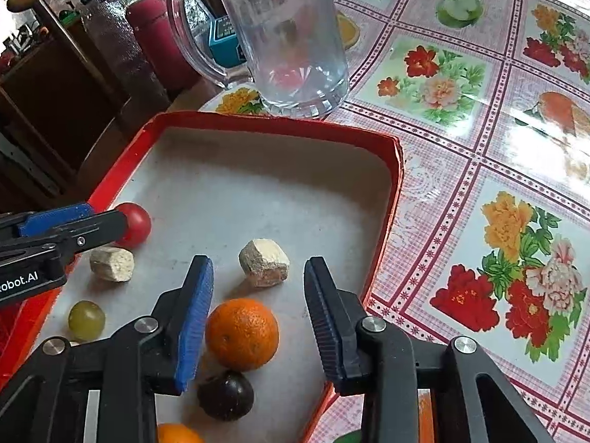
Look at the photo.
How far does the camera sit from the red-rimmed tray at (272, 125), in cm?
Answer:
22 cm
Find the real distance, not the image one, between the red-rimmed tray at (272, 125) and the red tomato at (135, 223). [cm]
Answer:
12 cm
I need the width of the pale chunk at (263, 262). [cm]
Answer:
2 cm
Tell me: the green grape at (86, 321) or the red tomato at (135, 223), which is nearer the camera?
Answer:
The green grape
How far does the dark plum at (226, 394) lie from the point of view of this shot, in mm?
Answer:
122 mm
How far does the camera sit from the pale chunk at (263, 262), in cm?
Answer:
16 cm
